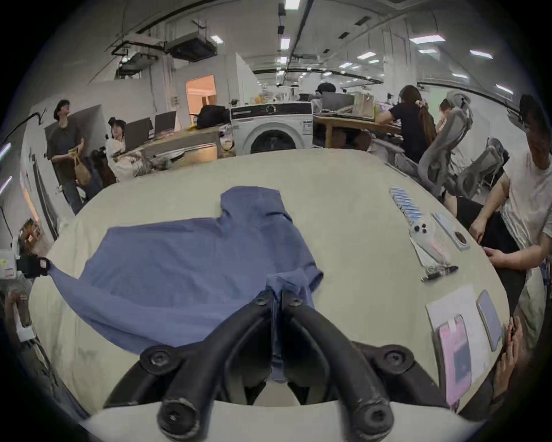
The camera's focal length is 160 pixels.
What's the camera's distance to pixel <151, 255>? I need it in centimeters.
Pixel <151, 255> sits about 28.7 centimeters away.
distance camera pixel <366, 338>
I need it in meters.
Looks like 0.162 meters.
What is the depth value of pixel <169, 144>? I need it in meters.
Somewhere near 0.841 meters.
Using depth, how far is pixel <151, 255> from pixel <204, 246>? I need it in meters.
Around 0.133 meters, point to point.
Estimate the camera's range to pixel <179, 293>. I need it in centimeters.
Maybe 22.9 centimeters.
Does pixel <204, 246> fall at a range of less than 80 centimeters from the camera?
yep
